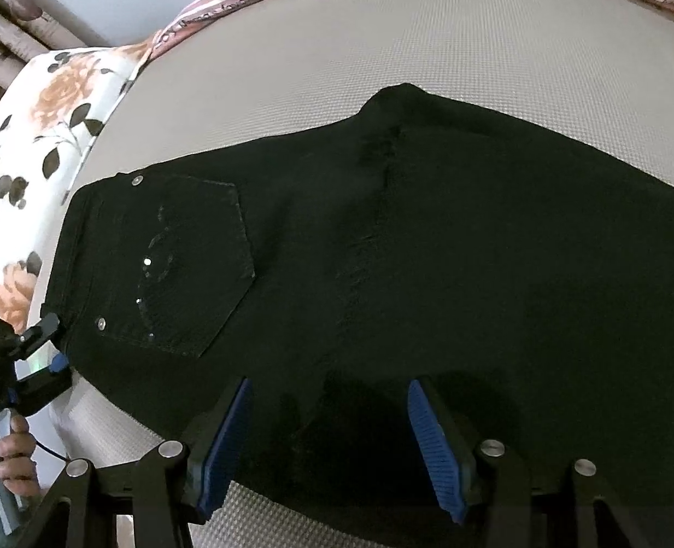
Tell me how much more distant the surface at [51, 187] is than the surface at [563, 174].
9.6 inches
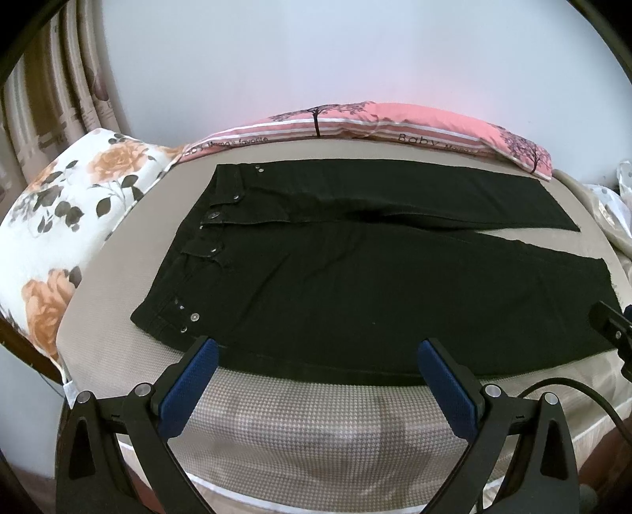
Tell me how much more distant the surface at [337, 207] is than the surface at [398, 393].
5.4 inches
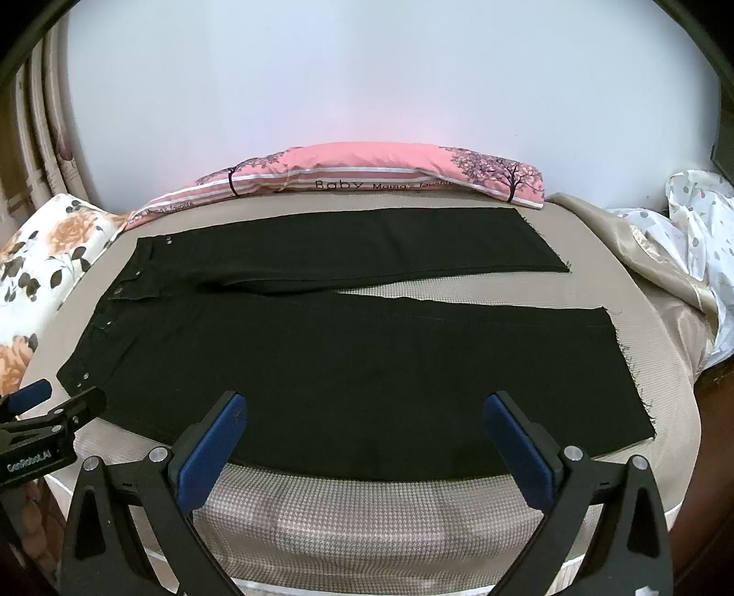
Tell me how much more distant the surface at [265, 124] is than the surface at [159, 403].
14.0 inches
